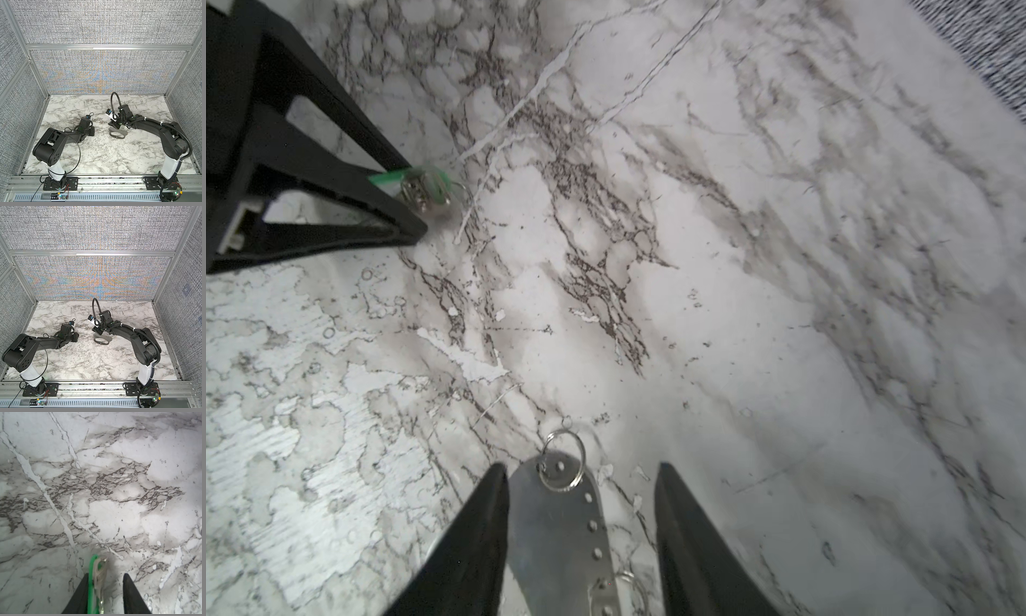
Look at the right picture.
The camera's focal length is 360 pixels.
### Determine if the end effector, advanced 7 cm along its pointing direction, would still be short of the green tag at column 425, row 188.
Yes

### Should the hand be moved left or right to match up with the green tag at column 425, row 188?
left

